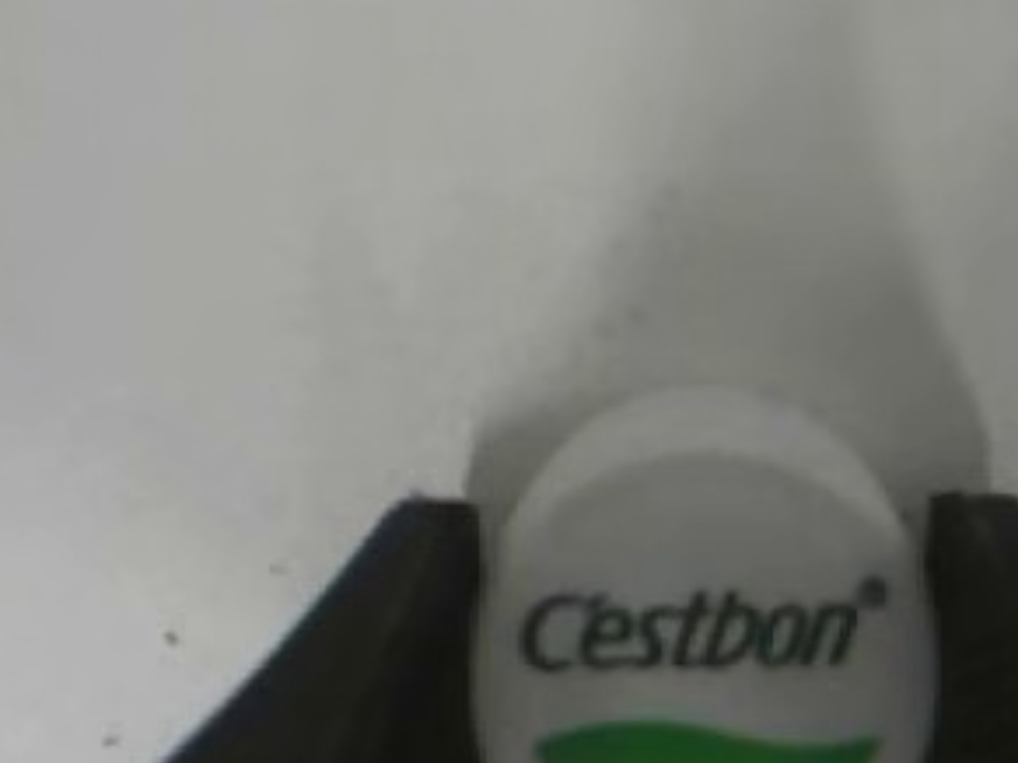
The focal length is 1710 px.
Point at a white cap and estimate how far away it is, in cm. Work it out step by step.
Position in the image: (704, 635)
Opposite edges: (477, 649), (932, 649)
Span in pixels = 932 - 477 = 455 px
Physical span ≈ 2.9 cm
Depth = focal length × physical span / span in pixels = 1710 × 2.9 / 455 = 10.9 cm
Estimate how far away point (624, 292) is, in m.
0.133
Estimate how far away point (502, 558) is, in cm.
11.0
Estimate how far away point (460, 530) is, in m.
0.111
